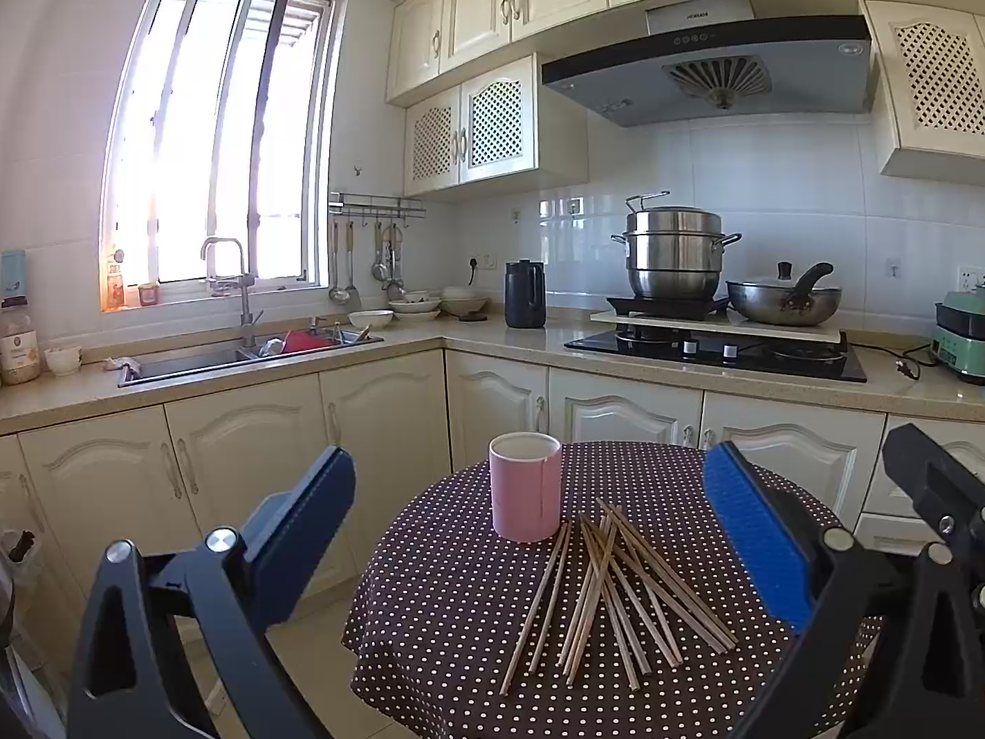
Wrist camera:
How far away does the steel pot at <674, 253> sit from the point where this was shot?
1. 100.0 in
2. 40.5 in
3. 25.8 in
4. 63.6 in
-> 2
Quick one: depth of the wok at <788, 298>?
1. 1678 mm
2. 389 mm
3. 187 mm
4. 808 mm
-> 4
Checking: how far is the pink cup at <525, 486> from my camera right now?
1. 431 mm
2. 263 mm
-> 1
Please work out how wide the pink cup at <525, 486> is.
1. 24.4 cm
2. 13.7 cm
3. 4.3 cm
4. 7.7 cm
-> 4
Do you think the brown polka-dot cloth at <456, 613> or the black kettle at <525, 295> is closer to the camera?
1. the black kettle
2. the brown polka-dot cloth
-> 2
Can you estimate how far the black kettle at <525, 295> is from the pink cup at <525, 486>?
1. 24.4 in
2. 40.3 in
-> 2
